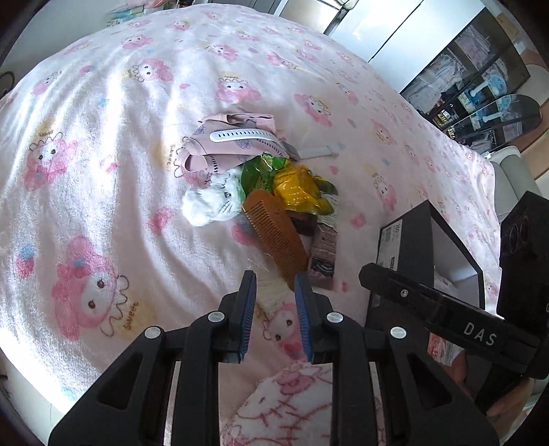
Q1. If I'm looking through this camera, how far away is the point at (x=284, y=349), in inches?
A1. 7.5

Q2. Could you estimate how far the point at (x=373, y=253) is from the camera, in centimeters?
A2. 30.2

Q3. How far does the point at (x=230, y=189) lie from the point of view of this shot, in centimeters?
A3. 20.6

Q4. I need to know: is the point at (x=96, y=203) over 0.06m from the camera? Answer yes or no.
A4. Yes.

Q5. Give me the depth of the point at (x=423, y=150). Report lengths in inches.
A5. 24.6

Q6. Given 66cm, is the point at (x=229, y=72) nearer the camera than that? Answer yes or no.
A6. Yes.

